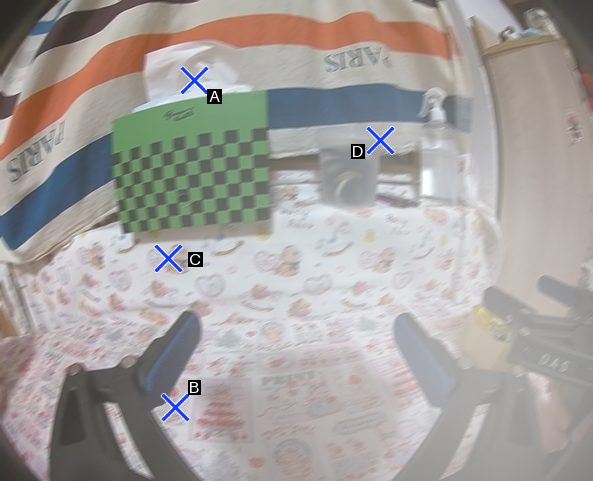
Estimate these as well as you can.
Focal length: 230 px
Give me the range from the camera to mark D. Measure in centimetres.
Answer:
25.3 cm.
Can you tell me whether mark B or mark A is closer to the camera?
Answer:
Mark B.
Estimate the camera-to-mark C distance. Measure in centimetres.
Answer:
23.9 cm.
